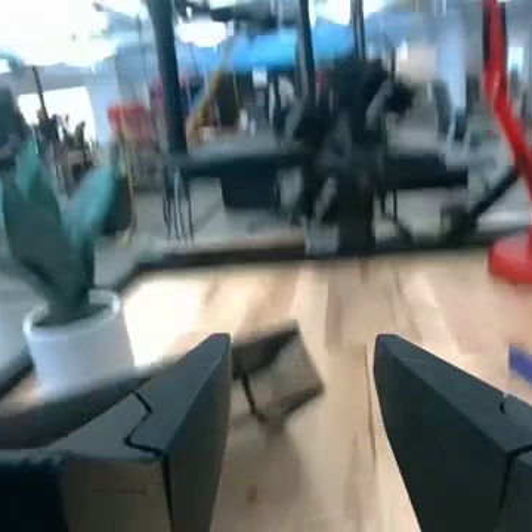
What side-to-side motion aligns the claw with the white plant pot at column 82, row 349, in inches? left: 7.0
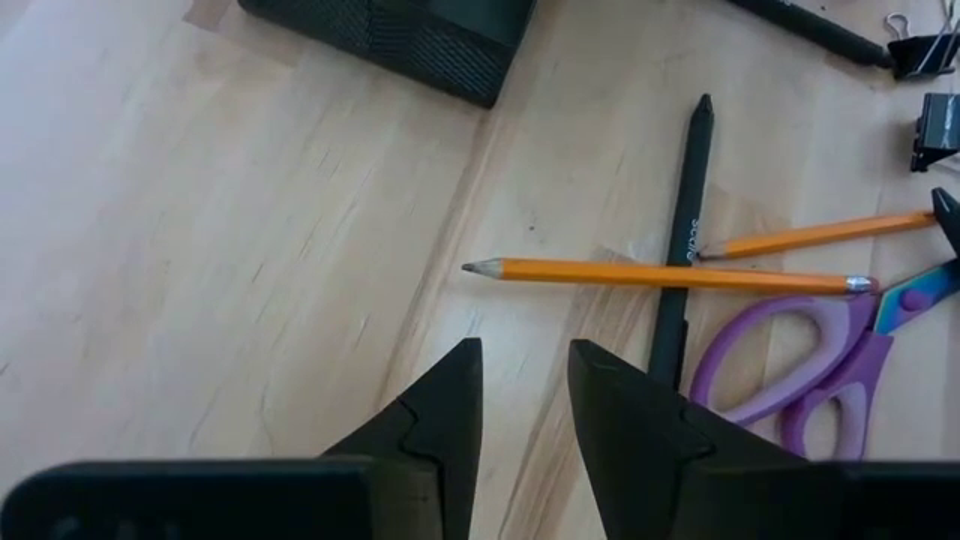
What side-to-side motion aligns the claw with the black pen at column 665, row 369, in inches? right: 2.3
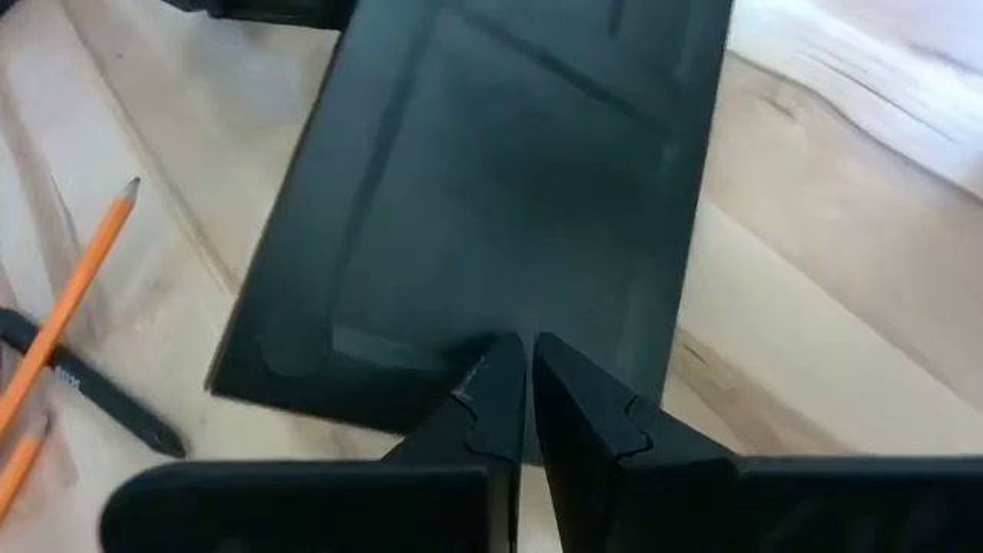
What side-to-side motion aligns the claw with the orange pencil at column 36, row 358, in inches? left: 8.2
